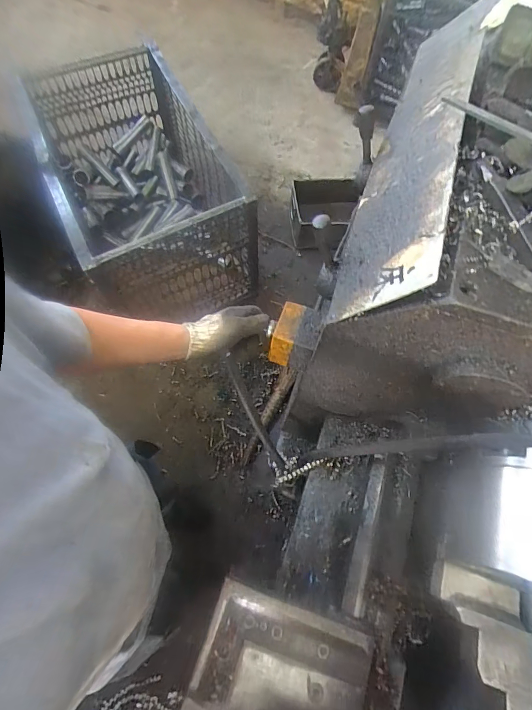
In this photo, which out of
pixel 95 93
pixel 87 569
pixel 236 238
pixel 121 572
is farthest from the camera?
pixel 95 93

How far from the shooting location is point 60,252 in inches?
56.63

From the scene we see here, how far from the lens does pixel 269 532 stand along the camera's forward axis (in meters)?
1.299

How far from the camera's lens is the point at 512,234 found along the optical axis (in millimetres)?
351

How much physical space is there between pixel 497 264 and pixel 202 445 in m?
1.212

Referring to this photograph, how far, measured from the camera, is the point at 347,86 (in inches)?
80.35

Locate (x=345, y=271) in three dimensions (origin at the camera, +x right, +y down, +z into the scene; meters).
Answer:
(0.096, -0.100, 0.452)

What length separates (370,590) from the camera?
1.657 ft

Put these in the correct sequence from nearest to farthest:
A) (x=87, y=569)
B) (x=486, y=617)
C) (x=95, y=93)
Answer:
(x=87, y=569)
(x=486, y=617)
(x=95, y=93)

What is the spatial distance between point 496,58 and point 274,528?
51.44 inches

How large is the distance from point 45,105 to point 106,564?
5.059ft

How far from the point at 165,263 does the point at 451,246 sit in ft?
2.895

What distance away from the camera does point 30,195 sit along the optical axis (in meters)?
1.218

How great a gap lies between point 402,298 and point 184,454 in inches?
46.24

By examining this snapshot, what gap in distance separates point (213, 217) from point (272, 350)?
62.3 centimetres

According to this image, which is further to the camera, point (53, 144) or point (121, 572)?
point (53, 144)

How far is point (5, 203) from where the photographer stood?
128.5 cm

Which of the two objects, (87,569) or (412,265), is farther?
(412,265)

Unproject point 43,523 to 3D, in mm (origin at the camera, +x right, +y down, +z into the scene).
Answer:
(-146, 110, 246)

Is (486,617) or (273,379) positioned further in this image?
(273,379)

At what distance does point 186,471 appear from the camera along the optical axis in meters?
1.346

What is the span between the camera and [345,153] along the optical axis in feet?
6.519

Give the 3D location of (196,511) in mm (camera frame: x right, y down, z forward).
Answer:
(-248, 560, 1341)
